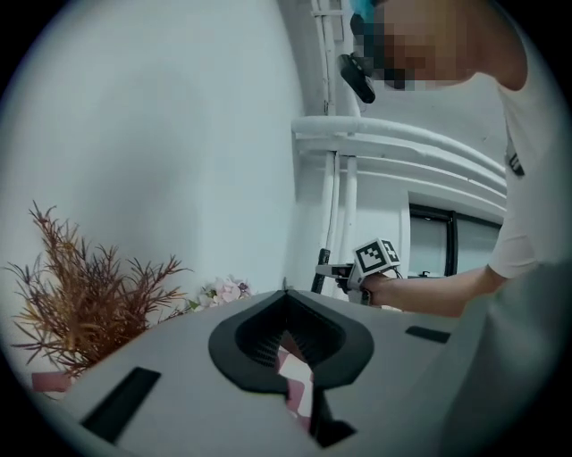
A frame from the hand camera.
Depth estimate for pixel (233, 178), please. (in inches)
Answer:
17.2 inches
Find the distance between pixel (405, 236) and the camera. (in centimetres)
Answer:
102.6 centimetres
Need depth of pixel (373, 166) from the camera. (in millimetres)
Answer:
1227 millimetres
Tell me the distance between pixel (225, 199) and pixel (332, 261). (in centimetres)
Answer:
88.6 centimetres
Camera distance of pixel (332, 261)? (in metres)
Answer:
1.005 metres
